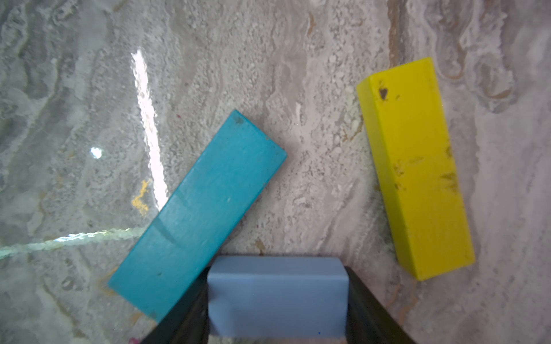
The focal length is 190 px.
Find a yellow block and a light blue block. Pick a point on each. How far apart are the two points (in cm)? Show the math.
Yellow block: at (399, 95), depth ≈ 8.2 cm
Light blue block: at (242, 158), depth ≈ 8.1 cm
Gap in the image plane ≈ 7.1 cm
Depth gap = 8.2 - 8.1 = 0.1 cm
Distance = √(gap in the image plane² + depth gap²) = √(7.1² + 0.1²) = 7.1 cm
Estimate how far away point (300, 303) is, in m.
0.08
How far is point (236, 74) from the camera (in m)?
0.09
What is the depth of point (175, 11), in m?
0.09
